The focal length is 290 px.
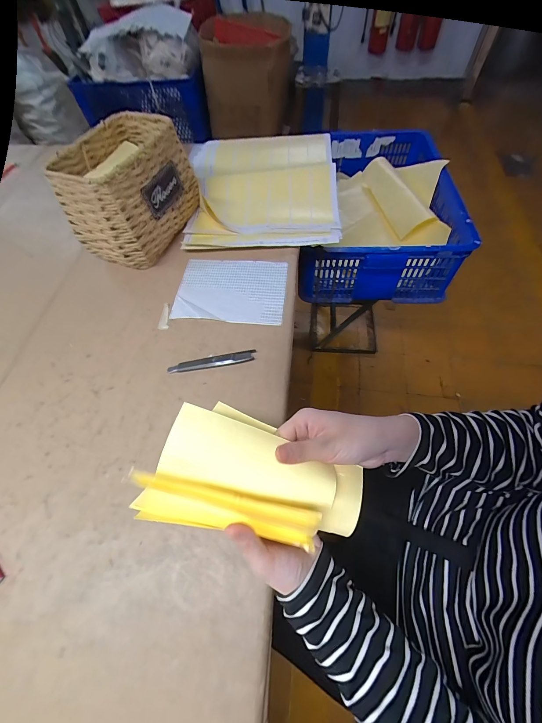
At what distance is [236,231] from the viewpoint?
2.001 ft

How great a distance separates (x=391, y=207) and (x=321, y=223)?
1.761 feet

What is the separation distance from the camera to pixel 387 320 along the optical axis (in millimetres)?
1463

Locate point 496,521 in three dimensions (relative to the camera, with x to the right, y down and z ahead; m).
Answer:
(0.243, 0.173, 0.317)

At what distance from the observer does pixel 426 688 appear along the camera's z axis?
0.249m

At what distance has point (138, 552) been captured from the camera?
13.58 inches

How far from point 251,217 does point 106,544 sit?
0.661 metres

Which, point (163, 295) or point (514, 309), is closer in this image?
point (163, 295)

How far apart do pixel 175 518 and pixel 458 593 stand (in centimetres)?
32.5

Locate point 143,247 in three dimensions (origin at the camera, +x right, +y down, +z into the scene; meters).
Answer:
(-0.238, -0.213, 0.547)

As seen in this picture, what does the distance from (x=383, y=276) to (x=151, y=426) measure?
0.649 m

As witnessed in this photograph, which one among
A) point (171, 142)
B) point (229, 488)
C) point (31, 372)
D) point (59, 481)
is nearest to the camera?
point (229, 488)

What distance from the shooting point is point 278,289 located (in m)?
0.547

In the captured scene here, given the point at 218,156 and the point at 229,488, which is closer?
the point at 229,488

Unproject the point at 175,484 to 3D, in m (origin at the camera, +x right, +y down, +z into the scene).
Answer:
(-0.081, 0.105, 0.249)

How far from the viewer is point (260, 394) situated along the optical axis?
44.7cm

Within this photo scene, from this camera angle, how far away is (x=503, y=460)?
323mm

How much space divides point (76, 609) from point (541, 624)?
1.458ft

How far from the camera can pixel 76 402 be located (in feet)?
1.488

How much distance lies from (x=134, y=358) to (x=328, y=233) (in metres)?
0.442

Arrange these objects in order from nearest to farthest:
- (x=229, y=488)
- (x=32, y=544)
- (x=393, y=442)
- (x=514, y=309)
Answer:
(x=229, y=488) < (x=393, y=442) < (x=32, y=544) < (x=514, y=309)

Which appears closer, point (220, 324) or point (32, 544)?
point (32, 544)

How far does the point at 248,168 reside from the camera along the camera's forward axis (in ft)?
2.362
